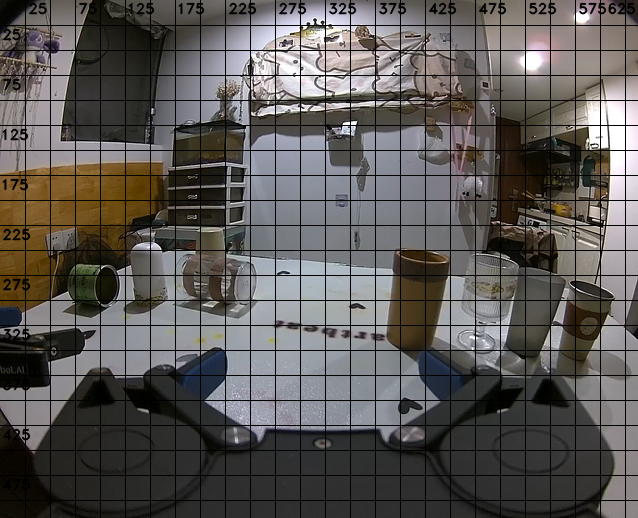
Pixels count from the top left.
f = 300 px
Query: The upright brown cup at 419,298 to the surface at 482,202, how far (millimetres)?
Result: approx. 1044 millimetres
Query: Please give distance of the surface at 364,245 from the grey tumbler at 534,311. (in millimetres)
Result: approx. 1024 millimetres
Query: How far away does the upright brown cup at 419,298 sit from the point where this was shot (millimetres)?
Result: approx. 344 millimetres
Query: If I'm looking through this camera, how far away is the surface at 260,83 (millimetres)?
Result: approx. 1132 millimetres
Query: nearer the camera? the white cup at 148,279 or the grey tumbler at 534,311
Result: the grey tumbler
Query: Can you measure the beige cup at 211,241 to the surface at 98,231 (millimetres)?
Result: approx. 922 millimetres
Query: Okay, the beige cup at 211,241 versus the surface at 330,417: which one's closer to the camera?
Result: the surface at 330,417
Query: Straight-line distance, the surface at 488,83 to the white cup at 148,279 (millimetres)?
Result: approx. 1438 millimetres
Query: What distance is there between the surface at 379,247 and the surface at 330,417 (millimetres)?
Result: approx. 1115 millimetres
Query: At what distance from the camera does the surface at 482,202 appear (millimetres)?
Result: approx. 1142 millimetres
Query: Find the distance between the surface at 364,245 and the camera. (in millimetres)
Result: approx. 1320 millimetres
